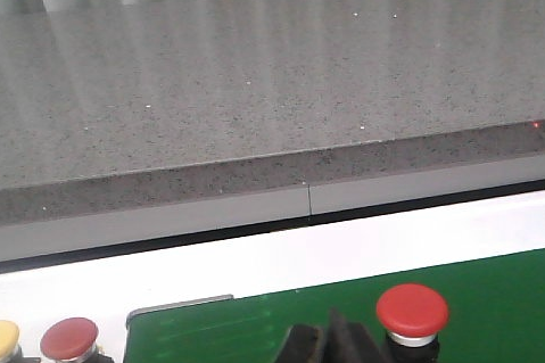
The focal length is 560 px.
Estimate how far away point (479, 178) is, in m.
0.619
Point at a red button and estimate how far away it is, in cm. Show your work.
Pixel: (411, 308)
Opposite edges: (377, 310), (447, 310)
Apparent span = 447 - 377 = 70 px
True span ≈ 3.9 cm
Depth = focal length × true span / apparent span = 560 × 3.9 / 70 = 31.2 cm
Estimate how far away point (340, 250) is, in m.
0.572
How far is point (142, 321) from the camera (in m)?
0.409
